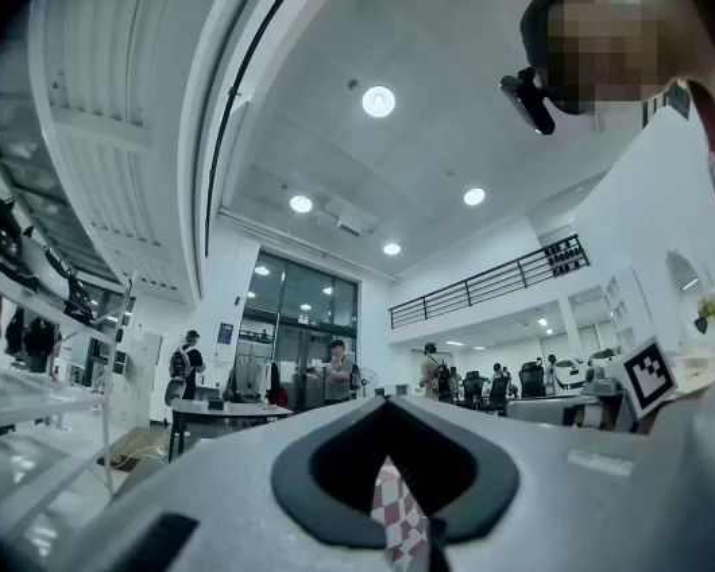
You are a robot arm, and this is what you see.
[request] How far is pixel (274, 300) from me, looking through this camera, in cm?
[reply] roughly 560.4 cm
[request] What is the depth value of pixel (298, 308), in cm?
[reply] roughly 600.0 cm
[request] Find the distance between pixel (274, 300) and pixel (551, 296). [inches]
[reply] roughly 276.8 in
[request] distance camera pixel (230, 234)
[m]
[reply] roughly 5.084 m
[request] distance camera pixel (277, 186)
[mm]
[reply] roughly 5283 mm
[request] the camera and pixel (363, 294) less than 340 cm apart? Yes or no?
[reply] no
